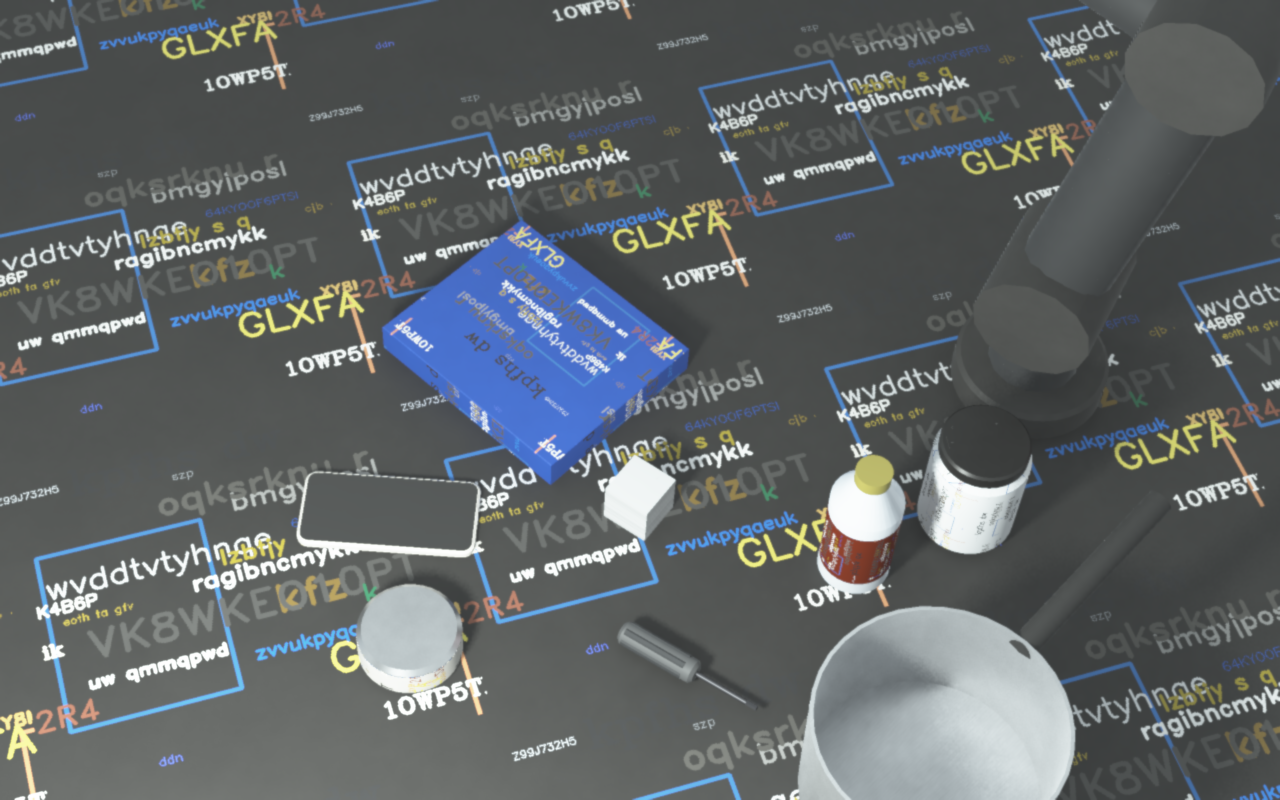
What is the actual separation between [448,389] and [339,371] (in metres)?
0.104

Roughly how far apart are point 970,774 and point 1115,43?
0.835m

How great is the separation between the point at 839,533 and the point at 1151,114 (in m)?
0.418

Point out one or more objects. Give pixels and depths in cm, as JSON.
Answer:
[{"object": "box", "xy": [535, 350], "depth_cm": 200.7}, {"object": "phone", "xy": [389, 514], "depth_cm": 193.1}]

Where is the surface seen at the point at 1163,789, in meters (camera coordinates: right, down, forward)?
(0.416, 0.310, 1.825)

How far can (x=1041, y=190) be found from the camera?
2180 mm

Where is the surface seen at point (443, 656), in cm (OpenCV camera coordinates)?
(-15.6, 20.4, 182.5)

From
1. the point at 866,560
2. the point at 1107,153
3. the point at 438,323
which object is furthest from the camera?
the point at 438,323

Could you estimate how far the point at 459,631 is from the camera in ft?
6.040

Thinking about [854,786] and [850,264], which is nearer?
[854,786]

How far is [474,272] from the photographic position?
2054 millimetres

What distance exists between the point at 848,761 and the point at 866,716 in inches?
1.71

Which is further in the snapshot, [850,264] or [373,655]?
[850,264]

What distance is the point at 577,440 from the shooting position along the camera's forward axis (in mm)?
1955

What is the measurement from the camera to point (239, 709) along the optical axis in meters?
1.829

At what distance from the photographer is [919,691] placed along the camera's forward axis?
73.26 inches

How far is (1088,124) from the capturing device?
2231 millimetres

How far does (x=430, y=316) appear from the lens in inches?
79.66
